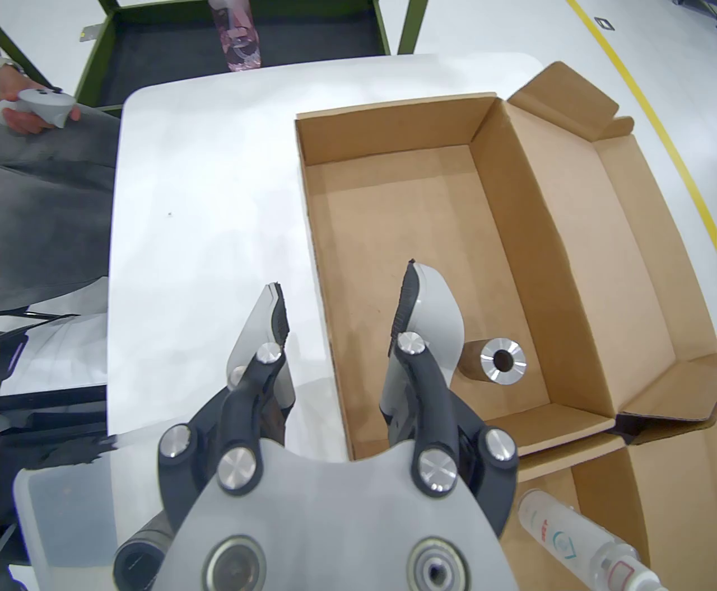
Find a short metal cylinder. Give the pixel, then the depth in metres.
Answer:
[499, 361], 0.226 metres

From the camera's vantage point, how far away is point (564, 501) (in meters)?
0.233

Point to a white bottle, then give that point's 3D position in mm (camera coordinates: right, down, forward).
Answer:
(576,542), at (163, 182, 165)

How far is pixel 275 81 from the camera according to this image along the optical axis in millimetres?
343

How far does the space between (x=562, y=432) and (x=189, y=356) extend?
33.3 cm

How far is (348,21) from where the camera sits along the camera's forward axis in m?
0.618

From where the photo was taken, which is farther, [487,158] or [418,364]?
[487,158]

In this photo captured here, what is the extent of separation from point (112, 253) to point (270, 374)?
0.319 m

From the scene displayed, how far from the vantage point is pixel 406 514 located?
0.166ft

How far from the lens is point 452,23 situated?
1.261m

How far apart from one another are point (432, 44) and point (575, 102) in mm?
1353

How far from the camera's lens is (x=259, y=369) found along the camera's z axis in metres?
0.083

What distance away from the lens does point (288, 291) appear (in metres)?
0.280

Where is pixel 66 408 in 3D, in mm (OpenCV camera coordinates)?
(-626, 274, 555)

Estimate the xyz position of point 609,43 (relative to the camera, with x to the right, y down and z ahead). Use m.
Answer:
(1.515, -1.392, 1.303)

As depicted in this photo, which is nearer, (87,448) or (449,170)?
(87,448)

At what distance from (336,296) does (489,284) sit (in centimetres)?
16.3

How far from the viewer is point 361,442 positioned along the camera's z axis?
24.4 cm

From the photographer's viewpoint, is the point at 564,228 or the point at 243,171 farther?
the point at 243,171
